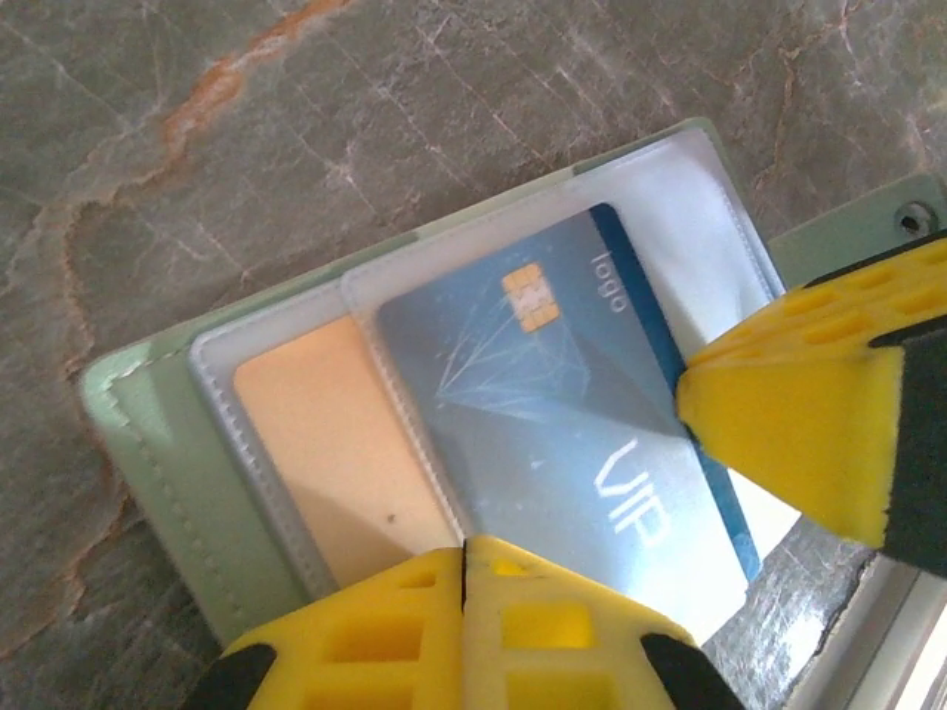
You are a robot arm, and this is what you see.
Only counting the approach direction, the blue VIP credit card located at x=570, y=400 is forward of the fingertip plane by 0.023 meters.
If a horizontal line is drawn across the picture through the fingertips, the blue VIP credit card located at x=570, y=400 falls above it.
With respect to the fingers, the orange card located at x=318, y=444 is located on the left.
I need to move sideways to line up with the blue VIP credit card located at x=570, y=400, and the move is 0.017 meters right.
